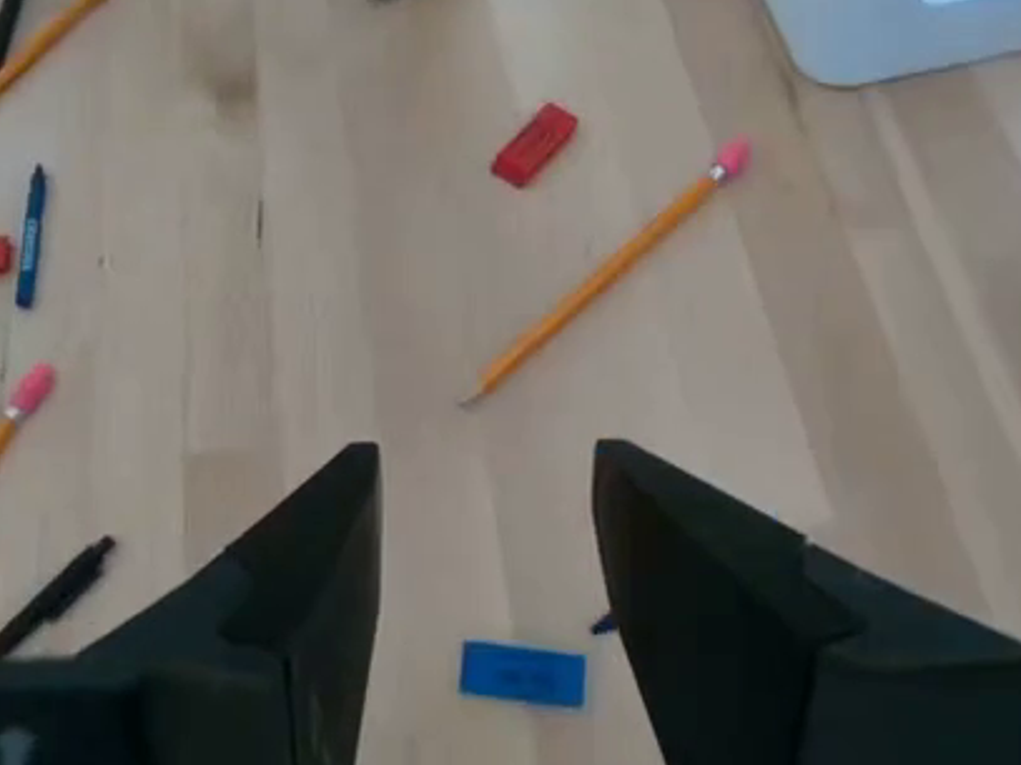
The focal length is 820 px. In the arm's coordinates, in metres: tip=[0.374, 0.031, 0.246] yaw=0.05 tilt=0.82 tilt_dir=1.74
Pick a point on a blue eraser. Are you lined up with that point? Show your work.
Blue eraser: at (523, 670)
Going straight down, the gripper lands at: (526, 651)
Error right in the picture: about -0.001 m
Error up in the picture: about -0.008 m
Picture right, in the arm's axes = (cos(yaw), sin(yaw)) = (cos(0.05), sin(0.05)) = (0.999, 0.050)
Picture up, in the arm's axes = (-sin(yaw), cos(yaw)) = (-0.050, 0.999)
Move = error right * picture right + error up * picture up = -0.001 * (0.999, 0.050) + (-0.008) * (-0.050, 0.999) = (-0.001, -0.008) m
New position = tip + move = (0.374, 0.031) + (-0.001, -0.008) = (0.373, 0.023) m
Distance to move = sqrt((-0.001)^2 + (-0.008)^2) = 0.008 m
Lined up (within 0.02 m)? 0.008 < 0.02, so yes
